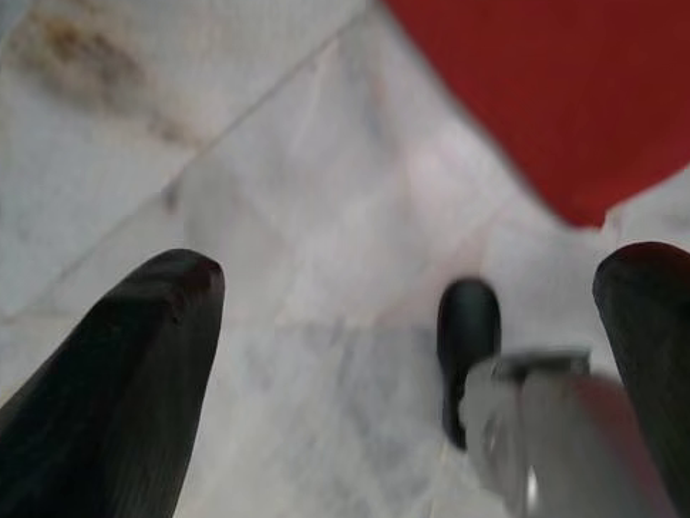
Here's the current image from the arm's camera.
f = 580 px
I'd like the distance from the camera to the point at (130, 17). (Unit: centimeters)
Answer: 66
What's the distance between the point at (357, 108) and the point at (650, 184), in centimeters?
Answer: 31
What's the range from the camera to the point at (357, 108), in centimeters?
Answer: 64
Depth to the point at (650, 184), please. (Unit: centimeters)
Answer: 52
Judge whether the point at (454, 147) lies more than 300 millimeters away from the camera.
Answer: yes
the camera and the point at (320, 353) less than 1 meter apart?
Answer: yes
